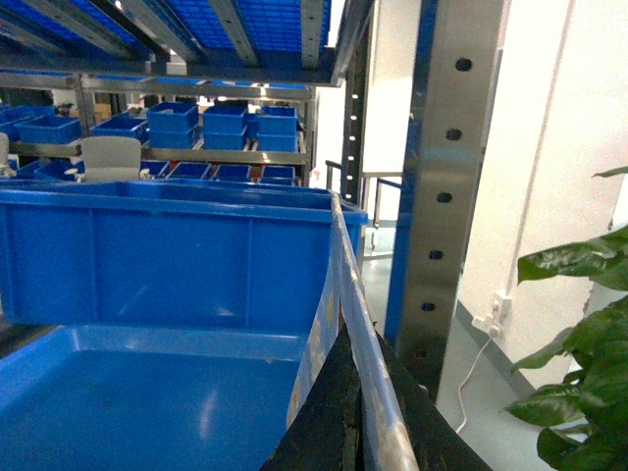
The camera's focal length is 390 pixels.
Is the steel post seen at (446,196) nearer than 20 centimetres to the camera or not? no
